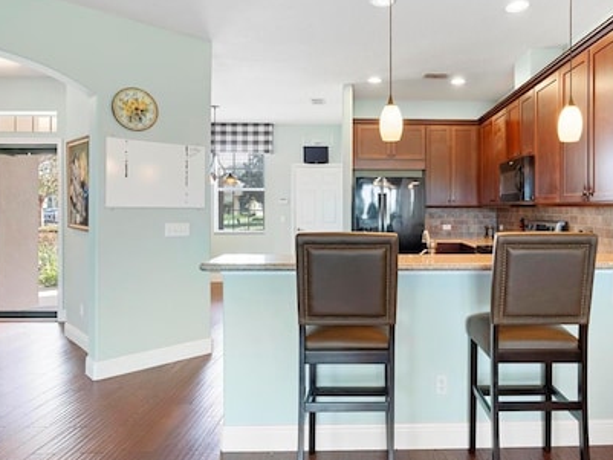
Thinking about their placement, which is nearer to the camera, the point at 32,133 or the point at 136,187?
the point at 136,187

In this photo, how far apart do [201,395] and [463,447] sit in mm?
1827

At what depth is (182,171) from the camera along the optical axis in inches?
164

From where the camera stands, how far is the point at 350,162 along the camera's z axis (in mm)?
5489

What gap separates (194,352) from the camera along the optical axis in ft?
14.0

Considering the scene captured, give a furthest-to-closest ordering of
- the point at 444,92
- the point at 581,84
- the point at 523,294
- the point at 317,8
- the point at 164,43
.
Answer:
the point at 444,92
the point at 164,43
the point at 317,8
the point at 581,84
the point at 523,294

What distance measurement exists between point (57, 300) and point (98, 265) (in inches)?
95.3

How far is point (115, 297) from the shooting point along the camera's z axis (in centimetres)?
388

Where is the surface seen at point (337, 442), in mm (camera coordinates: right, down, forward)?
(175, 1126, 2508)

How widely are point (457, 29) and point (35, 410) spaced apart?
403 cm

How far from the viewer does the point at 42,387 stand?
3.70 m

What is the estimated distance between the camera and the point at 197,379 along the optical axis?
3.69 meters

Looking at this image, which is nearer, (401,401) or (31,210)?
(401,401)

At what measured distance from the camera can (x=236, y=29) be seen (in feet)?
12.8

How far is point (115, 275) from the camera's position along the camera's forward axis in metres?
3.88

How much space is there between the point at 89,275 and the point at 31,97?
9.45 ft

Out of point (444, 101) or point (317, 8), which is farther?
point (444, 101)

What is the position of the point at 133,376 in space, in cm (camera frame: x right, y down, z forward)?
(-129, 112, 384)

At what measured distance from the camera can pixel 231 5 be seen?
3426 mm

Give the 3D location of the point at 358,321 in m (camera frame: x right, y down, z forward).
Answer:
(0.23, 0.39, 2.00)

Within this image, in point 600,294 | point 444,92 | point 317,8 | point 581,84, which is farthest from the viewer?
point 444,92

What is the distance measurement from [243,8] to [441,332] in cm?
265

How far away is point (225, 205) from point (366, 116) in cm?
310
